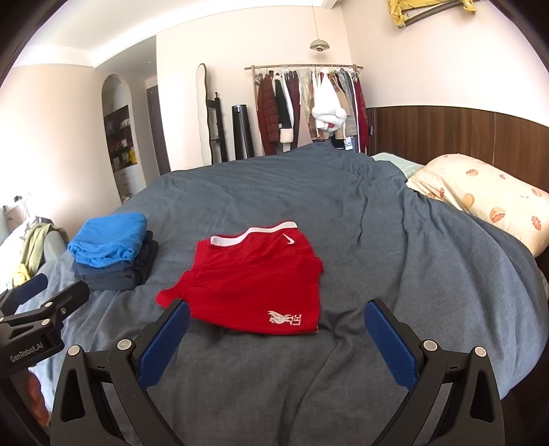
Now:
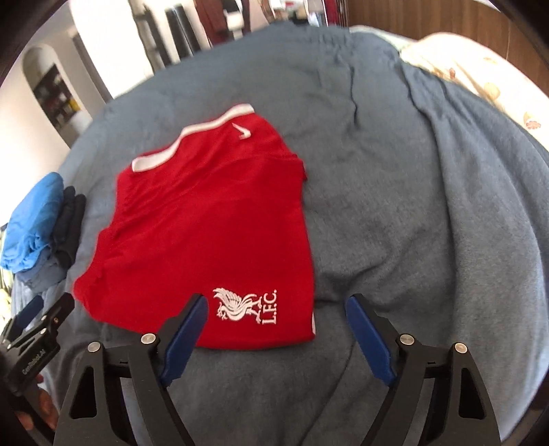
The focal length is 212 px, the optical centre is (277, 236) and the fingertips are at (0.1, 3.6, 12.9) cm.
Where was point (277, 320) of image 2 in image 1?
[300, 324]
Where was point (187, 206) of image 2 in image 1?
[255, 273]
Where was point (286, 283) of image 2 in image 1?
[306, 312]
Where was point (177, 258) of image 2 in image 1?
[247, 295]
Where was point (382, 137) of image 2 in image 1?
[371, 251]
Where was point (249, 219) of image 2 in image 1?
[291, 284]
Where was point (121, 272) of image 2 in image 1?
[206, 296]
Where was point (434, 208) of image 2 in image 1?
[393, 287]
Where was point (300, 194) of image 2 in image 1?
[318, 278]
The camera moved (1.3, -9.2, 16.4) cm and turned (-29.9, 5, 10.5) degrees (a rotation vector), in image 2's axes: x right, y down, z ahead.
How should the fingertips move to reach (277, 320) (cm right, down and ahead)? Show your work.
Match in image 1: (300, 324)
Lens distortion: small
Corrected for the turn = (300, 324) rotated by (29.9, -5, -10.5) degrees = (285, 205)
Shift in y = 205 − 320 = -115 px
Pixels from centre = 205 − 236 = -31 px
Depth = (focal length × move down − pixels from centre × move ahead) / shift = (212 × (-9.2) − (-31) × 16.4) / (-115) = (-1950.4 − (-508.4)) / (-115) = -1442 / (-115) = 12.5 cm
Right of the camera ≈ 0.0 cm
Down from the camera ≈ 5.2 cm
From the fingertips = (right, down, depth) − fingertips = (0.0, 5.2, 12.5) − (0.1, 3.6, 12.9) = (-0.1, 1.6, -0.4) cm
If I closed now, would that point be between the fingertips? maybe
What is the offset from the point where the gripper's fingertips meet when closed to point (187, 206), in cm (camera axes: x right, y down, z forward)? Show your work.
Match in image 1: (255, 273)
Lens distortion: too large to triangulate
Estimated depth ≈ 19.4 cm
Right of the camera ≈ -8.9 cm
Down from the camera ≈ -3.0 cm
From the fingertips = (right, down, depth) − fingertips = (-8.9, -3.0, 19.4) − (0.1, 3.6, 12.9) = (-9.0, -6.6, 6.5) cm
If I closed now, would that point be between the fingertips? no
